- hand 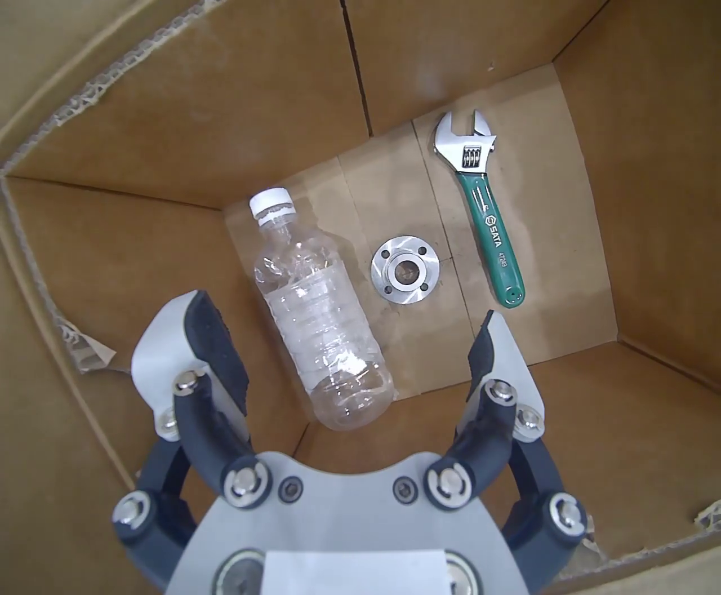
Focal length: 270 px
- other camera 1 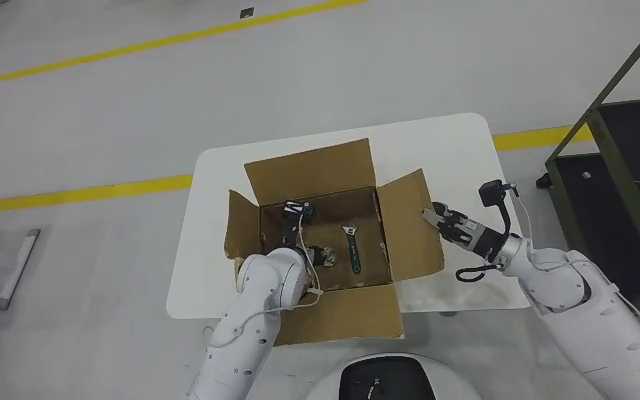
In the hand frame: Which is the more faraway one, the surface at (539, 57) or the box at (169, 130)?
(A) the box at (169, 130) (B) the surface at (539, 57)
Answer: B
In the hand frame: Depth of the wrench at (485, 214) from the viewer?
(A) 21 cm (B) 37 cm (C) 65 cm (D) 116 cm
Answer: A
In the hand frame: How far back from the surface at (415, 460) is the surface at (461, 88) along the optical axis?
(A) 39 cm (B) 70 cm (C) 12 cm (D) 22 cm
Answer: C
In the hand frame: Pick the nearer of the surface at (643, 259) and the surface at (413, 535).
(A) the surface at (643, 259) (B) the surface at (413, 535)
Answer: B
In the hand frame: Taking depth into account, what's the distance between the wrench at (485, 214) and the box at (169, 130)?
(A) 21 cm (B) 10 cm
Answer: A
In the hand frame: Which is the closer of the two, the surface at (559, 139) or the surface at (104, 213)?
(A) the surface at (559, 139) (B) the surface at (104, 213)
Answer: B
